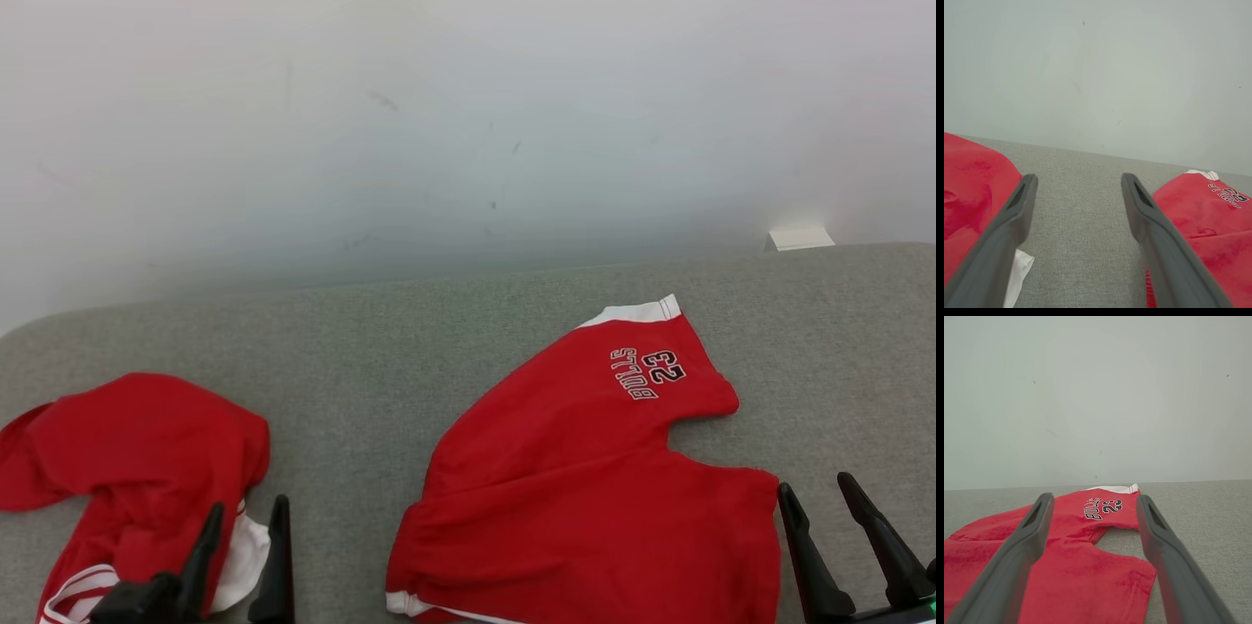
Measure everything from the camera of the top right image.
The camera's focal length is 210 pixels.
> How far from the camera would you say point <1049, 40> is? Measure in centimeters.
49.9cm
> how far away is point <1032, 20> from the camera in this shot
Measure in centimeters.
46.6cm
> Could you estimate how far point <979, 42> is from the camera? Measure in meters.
0.454m
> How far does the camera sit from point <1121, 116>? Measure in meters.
0.656m
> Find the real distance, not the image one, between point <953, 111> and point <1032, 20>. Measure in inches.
12.1in
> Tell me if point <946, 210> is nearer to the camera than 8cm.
no
